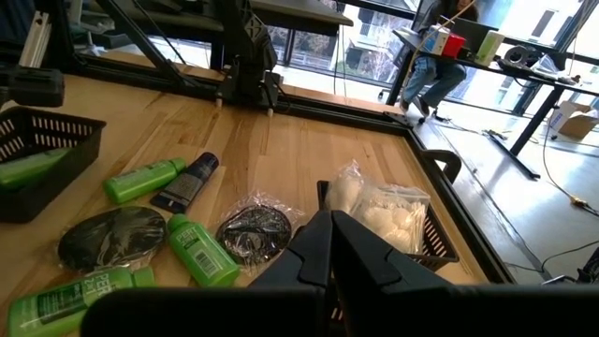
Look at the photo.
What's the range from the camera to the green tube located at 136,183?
Roughly 0.365 meters
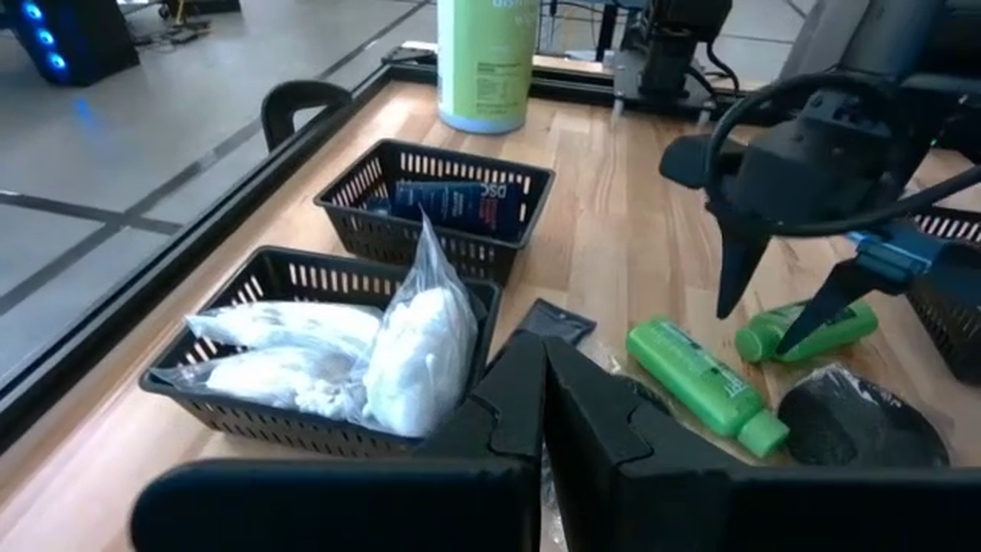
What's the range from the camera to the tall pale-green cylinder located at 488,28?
Roughly 0.494 meters
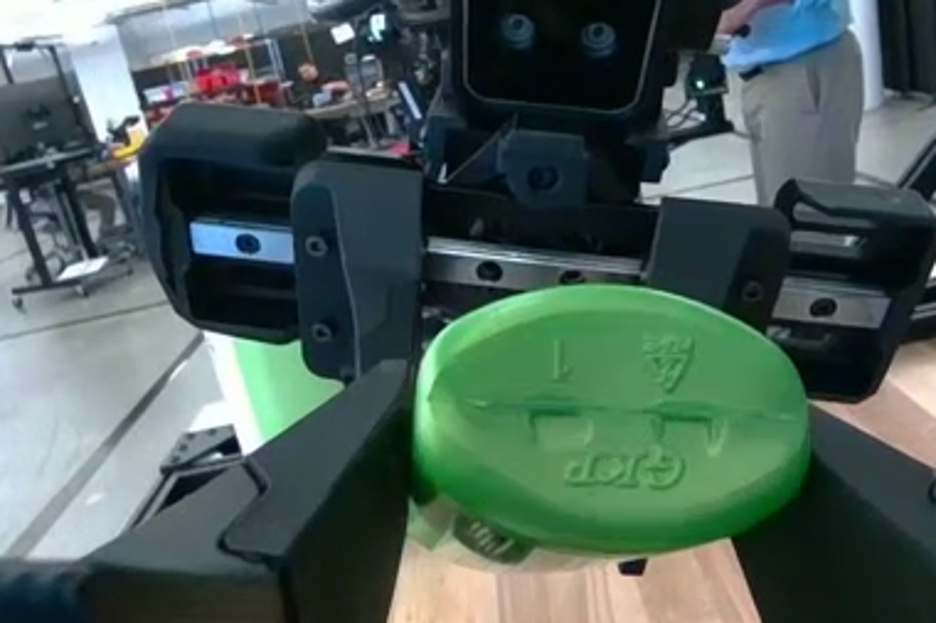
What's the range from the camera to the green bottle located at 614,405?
Roughly 0.079 meters
